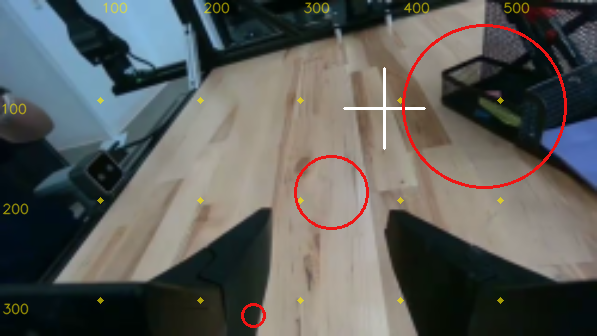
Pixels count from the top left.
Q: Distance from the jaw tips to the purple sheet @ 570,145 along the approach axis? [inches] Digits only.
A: 5.4
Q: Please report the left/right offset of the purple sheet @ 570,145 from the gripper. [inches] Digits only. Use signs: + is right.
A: 8.0
